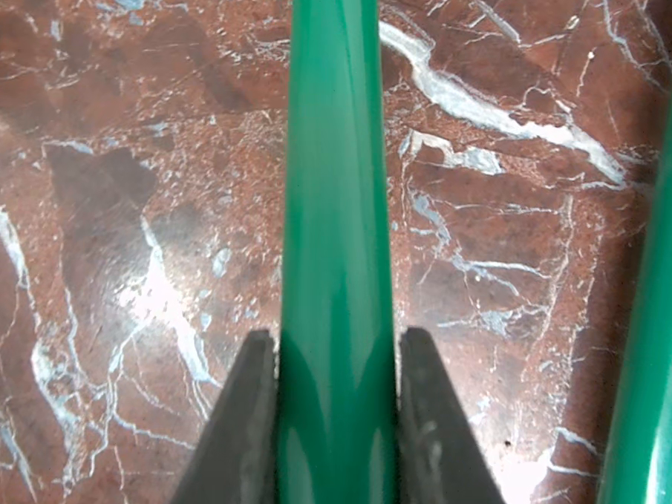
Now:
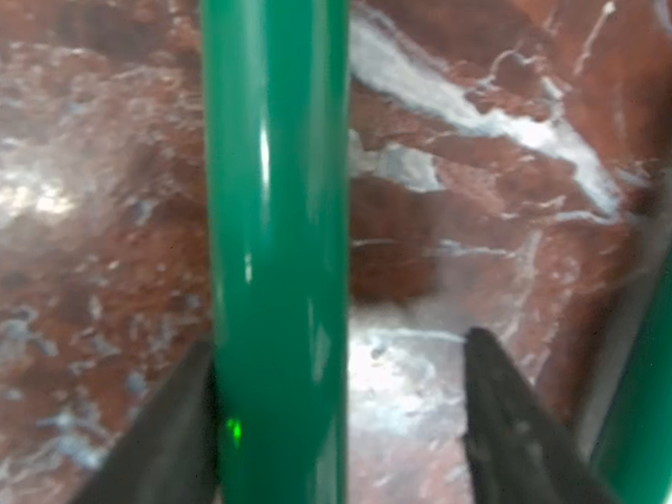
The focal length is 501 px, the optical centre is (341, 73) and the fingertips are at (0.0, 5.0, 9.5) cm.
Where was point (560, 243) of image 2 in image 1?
[588, 203]
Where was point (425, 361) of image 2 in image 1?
[511, 284]
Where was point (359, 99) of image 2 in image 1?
[446, 124]
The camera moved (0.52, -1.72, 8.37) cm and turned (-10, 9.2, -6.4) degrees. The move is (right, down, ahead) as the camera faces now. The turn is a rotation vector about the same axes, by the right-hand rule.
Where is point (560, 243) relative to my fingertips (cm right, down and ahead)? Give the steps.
Same point in image 1: (588, 203)
Lens distortion: small
Corrected for the turn = (588, 203) rotated by (10, -9.2, 6.4) degrees = (479, 128)
Parallax in y = 128 - 243 = -115 px
Pixels from centre = 128 - 73 = 55 px
Depth = (focal length * move down - pixels from centre * move ahead) / parallax = (501 * (-1.72) - 55 * 8.37) / (-115) = (-861.72 - 460.35) / (-115) = -1322.07 / (-115) = 11.5 cm
Right of the camera: about 5.0 cm
Down from the camera: about 3.7 cm
From the fingertips = (right, down, depth) - fingertips = (5.0, 3.7, 11.5) - (0.0, 5.0, 9.5) = (5.0, -1.3, 2.0) cm
Is that point where the fingertips would close? no
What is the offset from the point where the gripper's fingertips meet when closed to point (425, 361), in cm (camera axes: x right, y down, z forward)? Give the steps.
Same point in image 1: (511, 284)
Lens distortion: small
Corrected for the turn = (511, 284) rotated by (10, -9.2, 6.4) degrees = (401, 193)
Parallax in y = 193 - 361 = -168 px
Pixels from centre = 193 - 73 = 120 px
Depth = (focal length * move down - pixels from centre * move ahead) / parallax = (501 * (-1.72) - 120 * 8.37) / (-168) = (-861.72 - 1004.4) / (-168) = -1866.12 / (-168) = 11.1 cm
Right of the camera: about 1.9 cm
Down from the camera: about 6.0 cm
From the fingertips = (right, down, depth) - fingertips = (1.9, 6.0, 11.1) - (0.0, 5.0, 9.5) = (1.9, 1.0, 1.6) cm
Is that point where the fingertips would close? maybe
